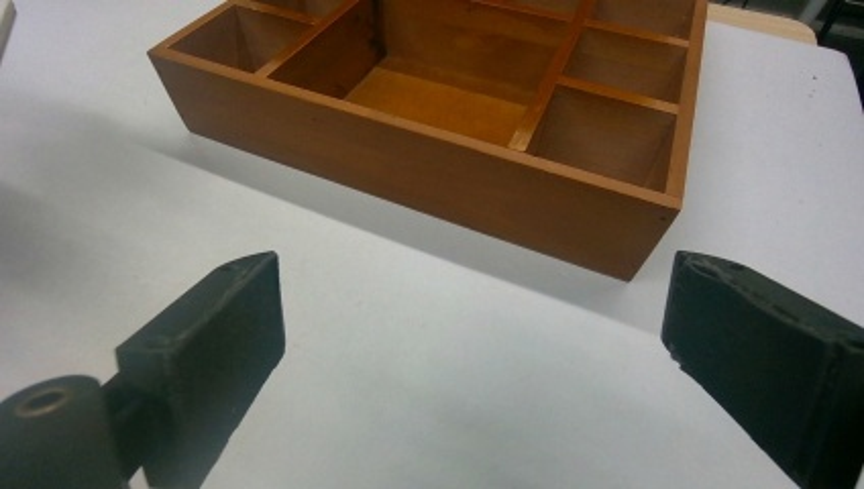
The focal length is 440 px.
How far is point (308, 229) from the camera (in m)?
0.219
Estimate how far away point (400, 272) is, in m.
0.204
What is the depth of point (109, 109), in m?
0.276
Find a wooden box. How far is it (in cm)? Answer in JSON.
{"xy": [496, 111], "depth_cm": 27.5}
